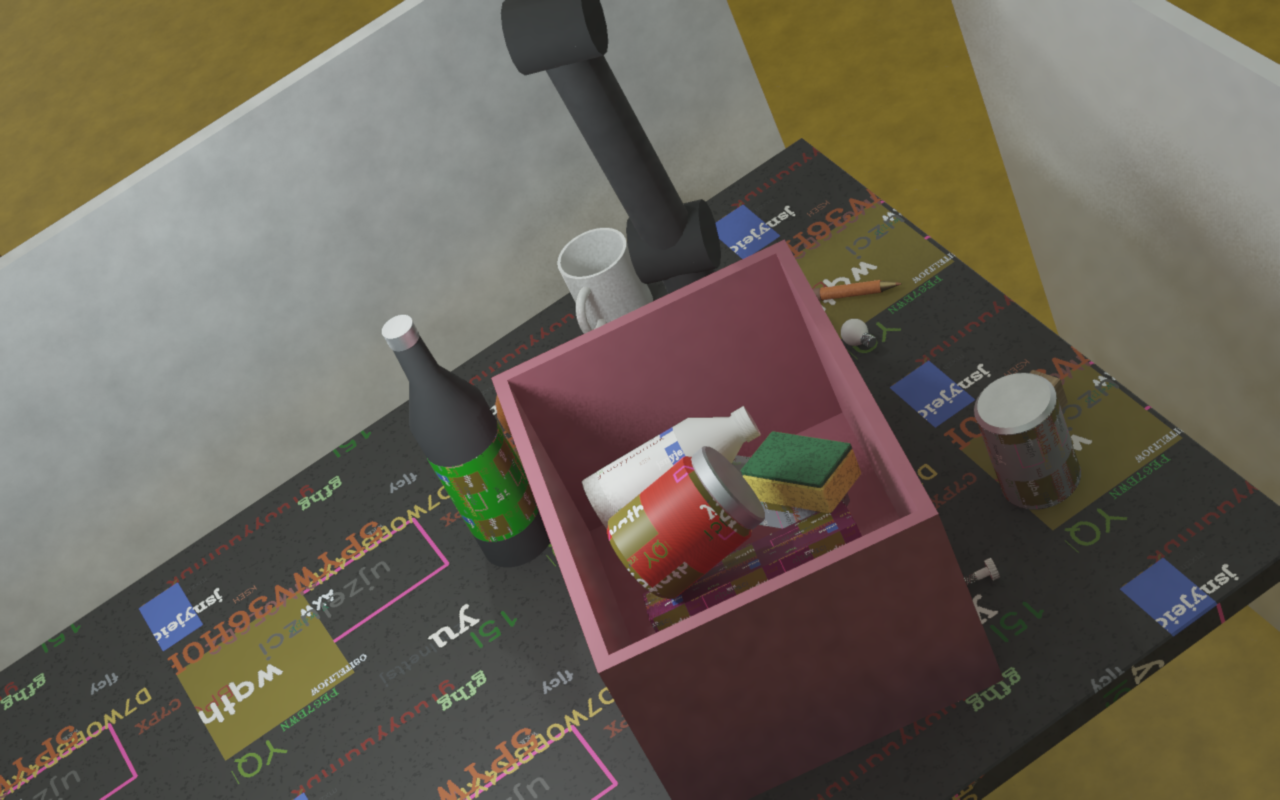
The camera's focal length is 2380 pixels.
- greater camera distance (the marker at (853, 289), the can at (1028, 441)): the marker
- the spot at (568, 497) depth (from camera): 2.28m
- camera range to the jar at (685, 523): 1.97m
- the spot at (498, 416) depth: 2.44m
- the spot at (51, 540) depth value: 2.57m
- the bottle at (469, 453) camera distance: 2.24m
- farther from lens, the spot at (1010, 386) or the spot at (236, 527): the spot at (236, 527)
